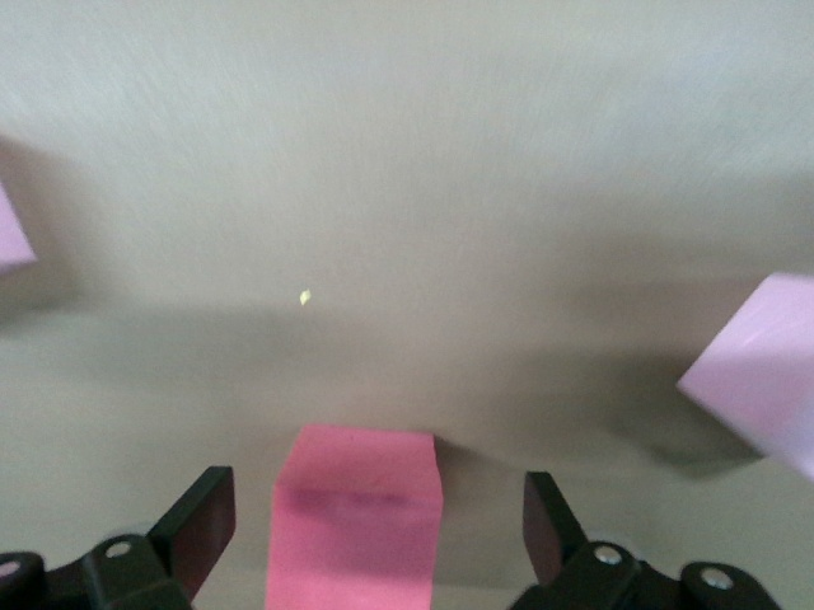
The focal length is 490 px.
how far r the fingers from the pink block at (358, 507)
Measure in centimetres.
1.1 centimetres
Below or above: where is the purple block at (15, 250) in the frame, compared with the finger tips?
above
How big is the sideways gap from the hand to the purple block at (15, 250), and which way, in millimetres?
left by 163 millimetres
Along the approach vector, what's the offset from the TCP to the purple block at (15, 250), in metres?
0.057 metres
